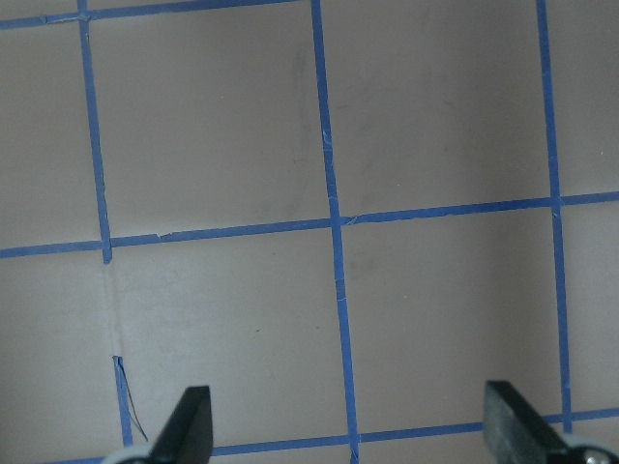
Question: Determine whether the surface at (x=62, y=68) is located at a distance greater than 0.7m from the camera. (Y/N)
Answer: N

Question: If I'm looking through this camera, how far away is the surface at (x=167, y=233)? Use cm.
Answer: 47.8cm

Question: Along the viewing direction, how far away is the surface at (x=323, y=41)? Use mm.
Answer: 470mm

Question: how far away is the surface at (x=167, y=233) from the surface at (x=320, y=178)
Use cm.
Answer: 17.4cm

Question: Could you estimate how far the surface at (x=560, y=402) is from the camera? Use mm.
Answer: 495mm

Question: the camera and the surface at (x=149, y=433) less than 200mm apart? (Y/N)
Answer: N

